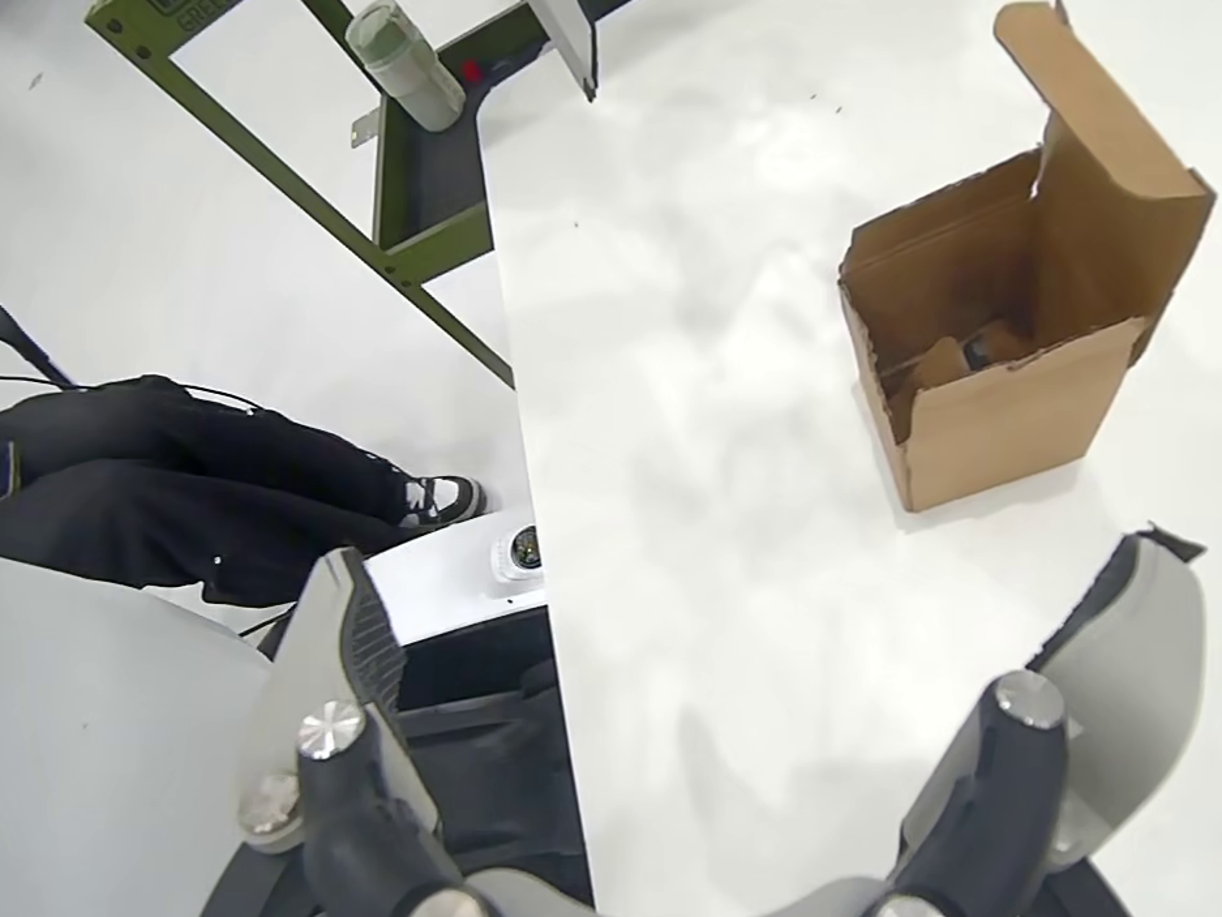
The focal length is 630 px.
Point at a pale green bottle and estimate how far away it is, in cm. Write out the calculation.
Location: (403, 64)
Endpoints: (380, 88), (433, 48)
Span in pixels = sqrt((433 - 380)^2 + (88 - 48)^2) = 66 px
Actual span: about 8.2 cm
Distance = focal length * actual span / span in pixels = 630 * 8.2 / 66 = 78.3 cm
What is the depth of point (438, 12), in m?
1.70
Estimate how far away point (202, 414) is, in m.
0.81
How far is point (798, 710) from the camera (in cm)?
29.8
